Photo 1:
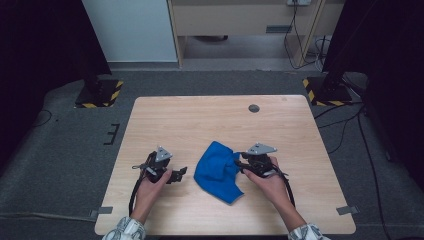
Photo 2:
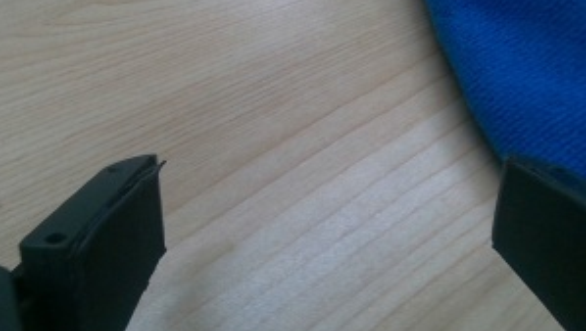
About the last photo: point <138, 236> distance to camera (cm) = 8.3
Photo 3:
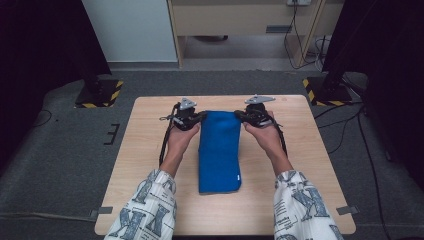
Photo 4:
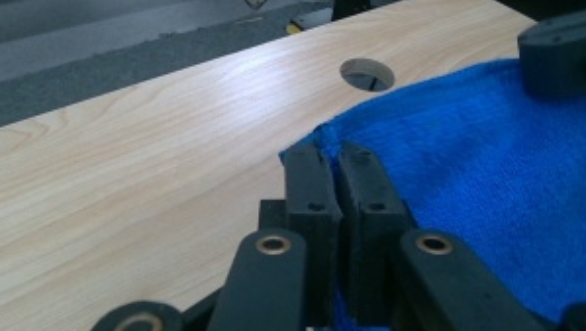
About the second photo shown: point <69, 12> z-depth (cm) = 17.4
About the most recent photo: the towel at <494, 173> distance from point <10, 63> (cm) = 143.7
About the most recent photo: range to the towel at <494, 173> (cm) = 14.9
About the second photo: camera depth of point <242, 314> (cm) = 12.0
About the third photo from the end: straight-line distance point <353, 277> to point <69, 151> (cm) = 10.2
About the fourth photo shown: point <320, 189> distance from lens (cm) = 8.9
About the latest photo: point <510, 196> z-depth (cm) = 14.7
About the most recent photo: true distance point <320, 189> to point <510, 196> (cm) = 9.0
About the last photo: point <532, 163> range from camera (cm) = 15.5
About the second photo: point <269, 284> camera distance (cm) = 12.4
